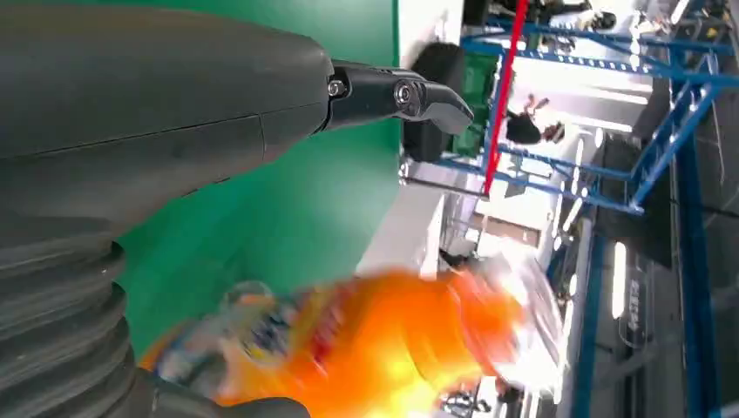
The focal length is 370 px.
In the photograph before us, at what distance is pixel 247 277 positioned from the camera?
484mm

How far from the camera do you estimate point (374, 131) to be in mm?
765
